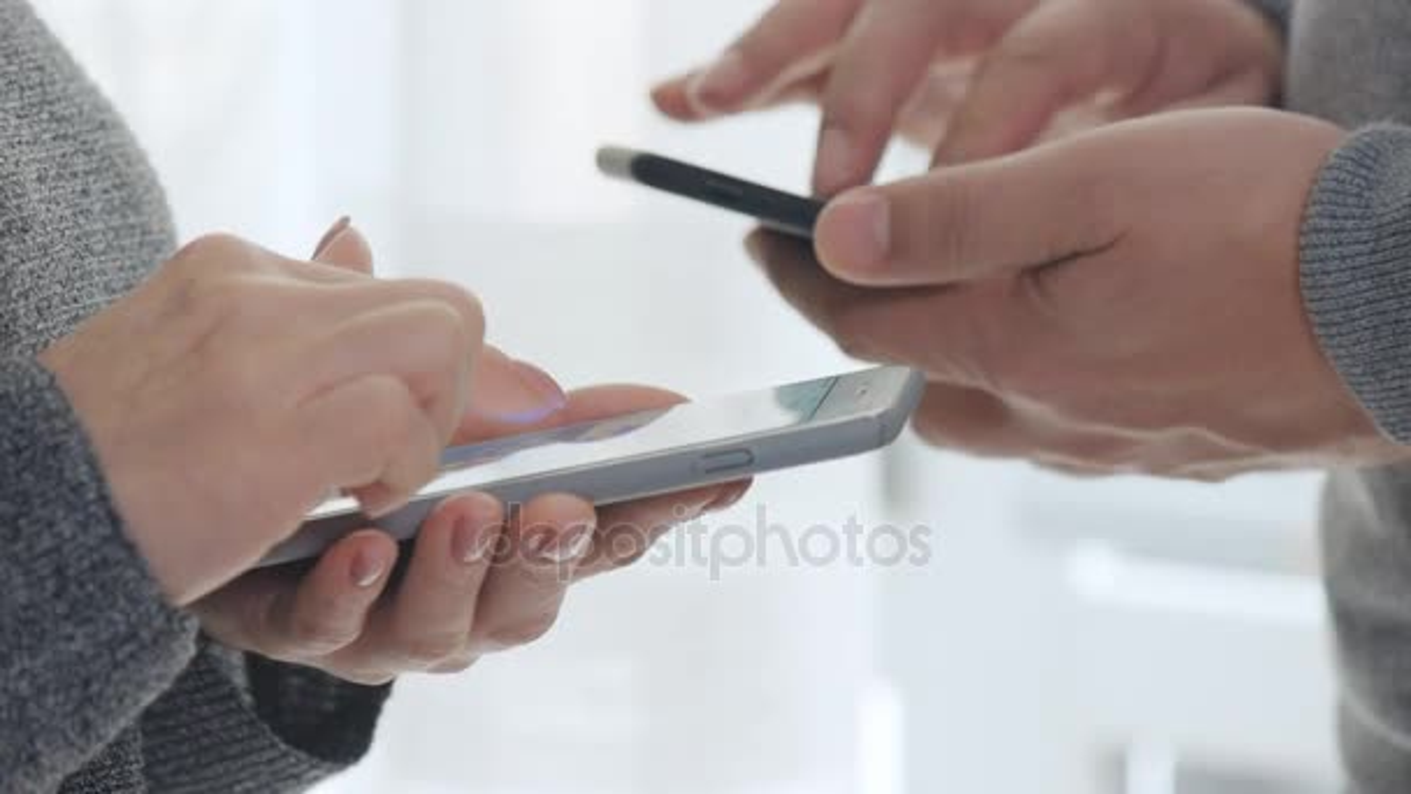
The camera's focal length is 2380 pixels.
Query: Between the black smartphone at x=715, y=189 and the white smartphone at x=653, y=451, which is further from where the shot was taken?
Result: My answer is the black smartphone.
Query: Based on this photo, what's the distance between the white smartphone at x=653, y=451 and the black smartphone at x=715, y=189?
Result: Close to 129 millimeters.
